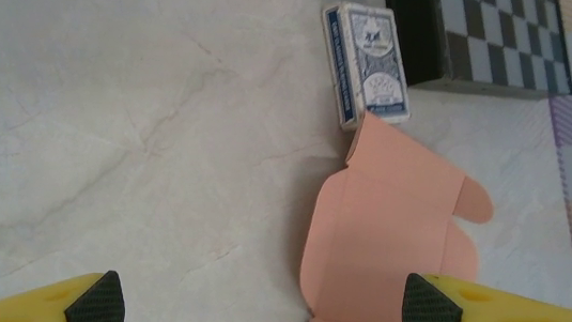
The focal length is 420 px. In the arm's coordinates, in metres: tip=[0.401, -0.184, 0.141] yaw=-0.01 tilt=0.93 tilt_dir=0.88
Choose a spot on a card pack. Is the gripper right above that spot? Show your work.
Card pack: pixel (368, 63)
Spot straight below the gripper: (83, 265)
Error right in the image: about 0.181 m
Error up in the image: about 0.132 m
Image right, in the arm's axes = (cos(yaw), sin(yaw)) = (cos(-0.01), sin(-0.01)) = (1.000, -0.010)
Image up, in the arm's axes = (-sin(yaw), cos(yaw)) = (0.010, 1.000)
Move = error right * image right + error up * image up = 0.181 * (1.000, -0.010) + 0.132 * (0.010, 1.000) = (0.182, 0.130) m
Goal = tip + move = (0.401, -0.184) + (0.182, 0.130) = (0.583, -0.054) m
Length of the move = sqrt(0.182^2 + 0.130^2) = 0.224 m
Lined up (within 0.02 m)? 0.224 >= 0.02, so no
